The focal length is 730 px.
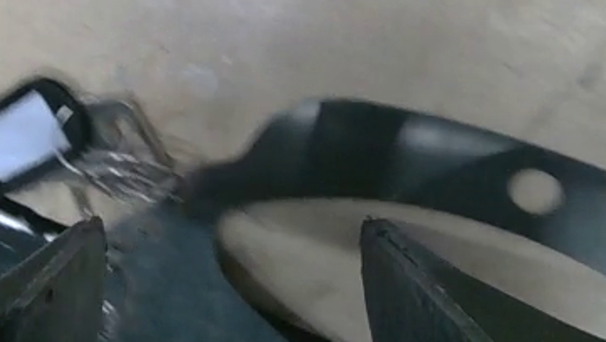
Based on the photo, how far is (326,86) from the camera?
0.471 ft

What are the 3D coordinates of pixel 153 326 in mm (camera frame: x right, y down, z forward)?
(-39, 39, 188)

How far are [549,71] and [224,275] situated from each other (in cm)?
8.8

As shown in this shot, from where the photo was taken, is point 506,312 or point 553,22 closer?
point 506,312

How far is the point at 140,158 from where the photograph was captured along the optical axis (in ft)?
0.547

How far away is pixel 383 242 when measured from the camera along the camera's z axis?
14.1cm

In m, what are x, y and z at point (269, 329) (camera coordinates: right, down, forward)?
(-0.008, 0.037, 0.176)

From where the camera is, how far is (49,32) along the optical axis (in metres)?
0.157

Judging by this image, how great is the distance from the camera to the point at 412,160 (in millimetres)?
145

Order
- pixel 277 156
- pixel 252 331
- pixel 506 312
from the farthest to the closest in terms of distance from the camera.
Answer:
1. pixel 252 331
2. pixel 277 156
3. pixel 506 312

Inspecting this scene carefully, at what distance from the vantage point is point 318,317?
0.566ft

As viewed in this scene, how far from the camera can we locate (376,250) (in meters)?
0.146

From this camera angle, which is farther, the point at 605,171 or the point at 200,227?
the point at 200,227

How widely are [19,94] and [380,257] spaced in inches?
3.64

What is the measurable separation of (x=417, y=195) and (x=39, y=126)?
0.090 metres

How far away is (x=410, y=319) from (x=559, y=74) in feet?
0.163

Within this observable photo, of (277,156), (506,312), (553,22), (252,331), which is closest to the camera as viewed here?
(506,312)

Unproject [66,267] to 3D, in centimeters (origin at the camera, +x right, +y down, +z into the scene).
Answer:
(-3.9, 1.6, 12.0)

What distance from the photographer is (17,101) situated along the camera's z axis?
0.169 m

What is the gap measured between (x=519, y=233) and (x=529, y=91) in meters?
0.030

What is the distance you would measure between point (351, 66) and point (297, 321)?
66 millimetres

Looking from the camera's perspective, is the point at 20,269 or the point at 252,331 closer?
the point at 20,269

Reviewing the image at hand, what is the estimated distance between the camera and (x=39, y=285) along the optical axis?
0.109 m
